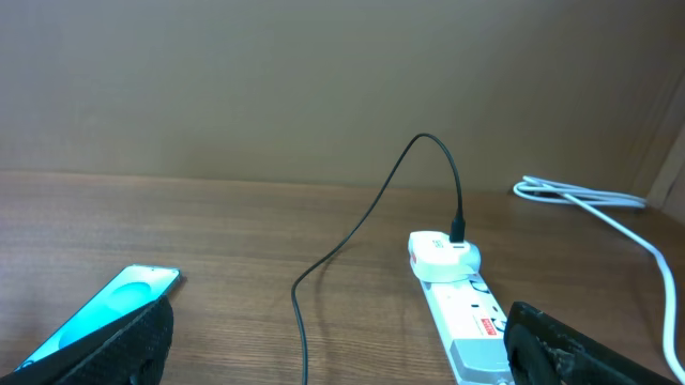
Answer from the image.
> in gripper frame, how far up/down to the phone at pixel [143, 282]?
down by 6.8 inches
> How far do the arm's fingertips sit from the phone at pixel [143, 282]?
14.0 inches
